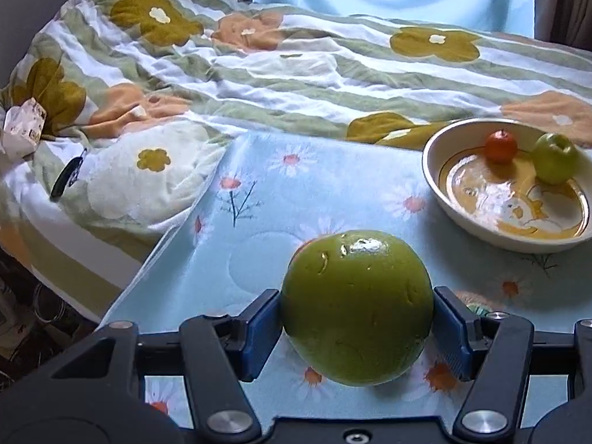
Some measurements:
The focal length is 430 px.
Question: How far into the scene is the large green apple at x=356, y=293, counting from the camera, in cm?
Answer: About 12.3 centimetres from the camera.

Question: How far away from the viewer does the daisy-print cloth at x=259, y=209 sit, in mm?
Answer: 398 millimetres.

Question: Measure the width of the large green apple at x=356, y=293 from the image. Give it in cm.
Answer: Around 4.7 centimetres across.

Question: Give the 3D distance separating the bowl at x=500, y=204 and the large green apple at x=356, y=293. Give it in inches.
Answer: 12.2 inches or so.

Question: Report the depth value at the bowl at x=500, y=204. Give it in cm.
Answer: About 40.0 centimetres.

